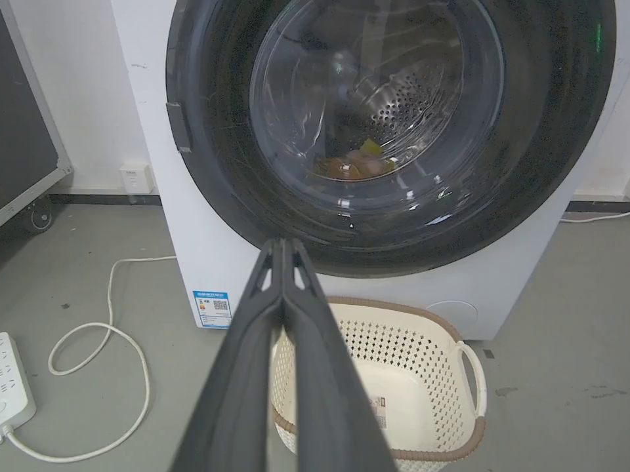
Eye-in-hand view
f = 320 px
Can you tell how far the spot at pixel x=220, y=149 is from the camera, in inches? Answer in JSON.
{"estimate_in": 16.2}
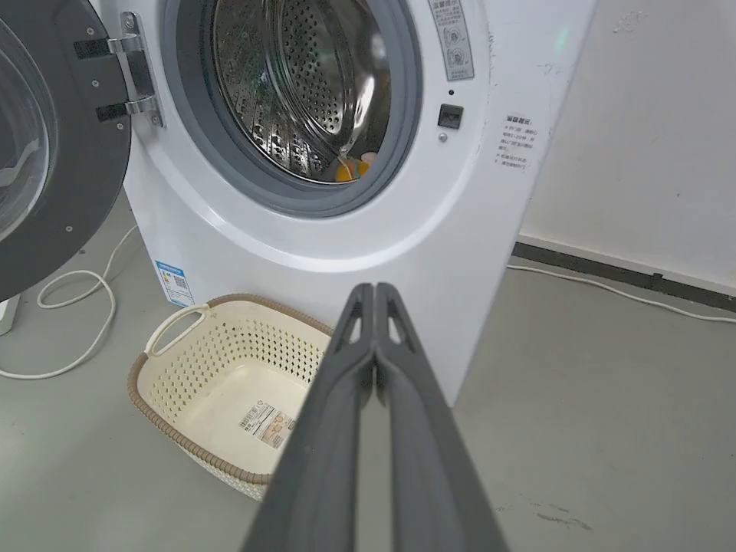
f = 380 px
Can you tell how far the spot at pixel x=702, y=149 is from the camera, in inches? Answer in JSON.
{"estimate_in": 28.5}
